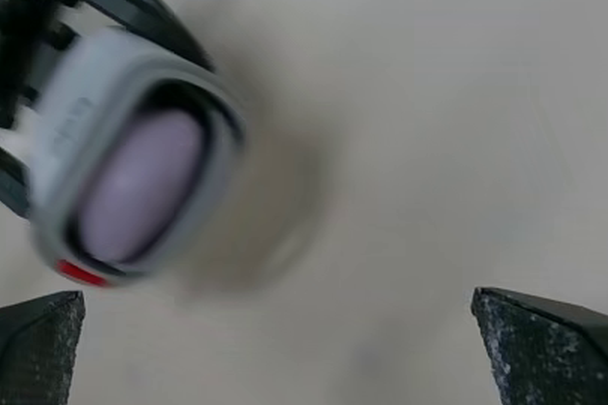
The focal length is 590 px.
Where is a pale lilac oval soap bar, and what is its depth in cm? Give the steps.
Location: (137, 194)
Edges: (96, 257), (187, 114)
Size in the image = √((187 − 96)² + (257 − 114)²) = 169 px
Real size ≈ 4.9 cm
Depth = focal length × real size / size in the image = 590 × 4.9 / 169 = 17.1 cm
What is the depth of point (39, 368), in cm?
8.0
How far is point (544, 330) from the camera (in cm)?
8.1
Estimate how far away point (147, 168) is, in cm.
16.3
